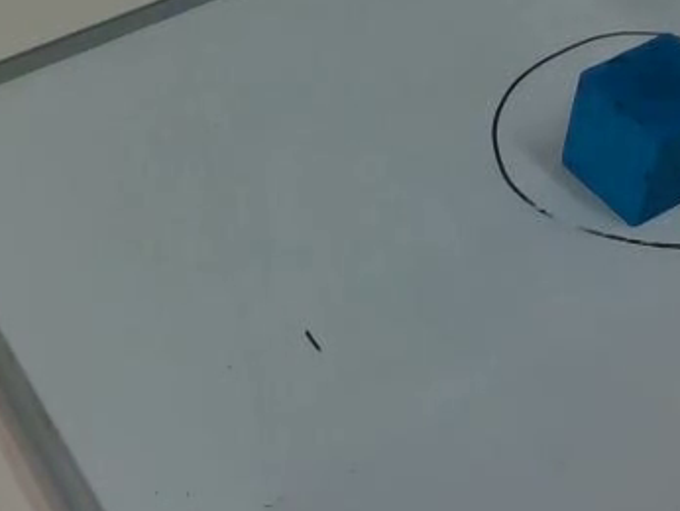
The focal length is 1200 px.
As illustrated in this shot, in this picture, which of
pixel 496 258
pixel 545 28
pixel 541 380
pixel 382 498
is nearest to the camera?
pixel 382 498

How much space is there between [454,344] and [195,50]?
0.227 m

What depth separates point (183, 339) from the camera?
485 mm

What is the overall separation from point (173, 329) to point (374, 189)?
0.116m

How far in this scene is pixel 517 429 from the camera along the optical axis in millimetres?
453

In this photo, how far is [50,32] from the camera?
24.88 inches

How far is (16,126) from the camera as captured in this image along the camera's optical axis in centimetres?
57.7

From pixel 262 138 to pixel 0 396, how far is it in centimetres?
17.8

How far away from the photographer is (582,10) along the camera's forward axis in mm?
630

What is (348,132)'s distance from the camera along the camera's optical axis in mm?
569

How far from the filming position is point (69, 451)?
448mm

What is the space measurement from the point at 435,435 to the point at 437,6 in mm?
268

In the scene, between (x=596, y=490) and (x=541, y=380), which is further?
(x=541, y=380)

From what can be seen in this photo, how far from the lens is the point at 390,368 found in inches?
18.63

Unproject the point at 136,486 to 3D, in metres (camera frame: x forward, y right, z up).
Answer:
(0.436, -0.075, -0.085)

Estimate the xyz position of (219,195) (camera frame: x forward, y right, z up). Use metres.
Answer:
(0.542, -0.054, 0.027)

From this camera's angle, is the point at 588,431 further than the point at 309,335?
No

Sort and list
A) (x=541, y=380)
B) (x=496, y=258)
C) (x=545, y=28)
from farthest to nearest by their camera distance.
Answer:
(x=545, y=28) > (x=496, y=258) > (x=541, y=380)

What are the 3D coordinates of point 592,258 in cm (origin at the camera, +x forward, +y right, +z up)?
(51.2, 10.5, -0.2)

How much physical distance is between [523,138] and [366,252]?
101 millimetres

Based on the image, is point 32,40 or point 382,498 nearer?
point 382,498

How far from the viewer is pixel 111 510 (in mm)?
430

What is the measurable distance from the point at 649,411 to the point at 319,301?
5.34 inches
